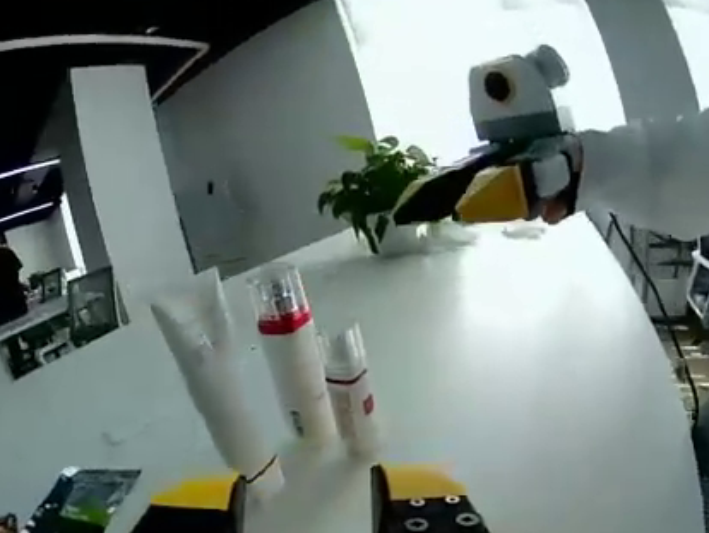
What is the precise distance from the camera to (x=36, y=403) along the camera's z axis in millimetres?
445

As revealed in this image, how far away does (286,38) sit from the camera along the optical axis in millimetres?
2563

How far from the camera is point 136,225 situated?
240.5 centimetres

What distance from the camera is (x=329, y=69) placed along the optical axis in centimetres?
249.6

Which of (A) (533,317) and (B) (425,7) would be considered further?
(B) (425,7)

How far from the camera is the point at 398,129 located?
2.50 meters

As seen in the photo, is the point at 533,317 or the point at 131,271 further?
the point at 131,271

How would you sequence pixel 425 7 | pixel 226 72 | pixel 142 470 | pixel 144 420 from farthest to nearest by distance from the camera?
pixel 226 72 > pixel 425 7 > pixel 144 420 > pixel 142 470

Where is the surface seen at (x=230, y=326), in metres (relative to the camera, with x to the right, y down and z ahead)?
(-0.086, 0.041, 0.237)

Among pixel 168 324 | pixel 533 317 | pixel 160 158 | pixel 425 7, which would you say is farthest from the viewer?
pixel 160 158

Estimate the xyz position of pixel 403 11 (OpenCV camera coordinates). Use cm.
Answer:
(43.9, -186.6, 215.8)

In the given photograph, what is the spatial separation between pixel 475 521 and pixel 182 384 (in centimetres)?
50.2

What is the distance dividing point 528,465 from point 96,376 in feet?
2.33

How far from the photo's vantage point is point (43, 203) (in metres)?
3.63

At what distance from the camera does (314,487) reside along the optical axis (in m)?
0.25

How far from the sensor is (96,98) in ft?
6.91

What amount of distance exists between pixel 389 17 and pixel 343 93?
0.72 metres

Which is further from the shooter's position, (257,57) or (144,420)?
(257,57)

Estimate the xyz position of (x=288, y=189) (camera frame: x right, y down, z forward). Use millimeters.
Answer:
(-527, -640, 2903)

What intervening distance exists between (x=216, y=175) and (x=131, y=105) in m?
1.09

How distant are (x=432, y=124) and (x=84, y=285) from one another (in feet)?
8.23

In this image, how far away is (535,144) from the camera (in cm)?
22.1

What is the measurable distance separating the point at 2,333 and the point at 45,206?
3.35 m
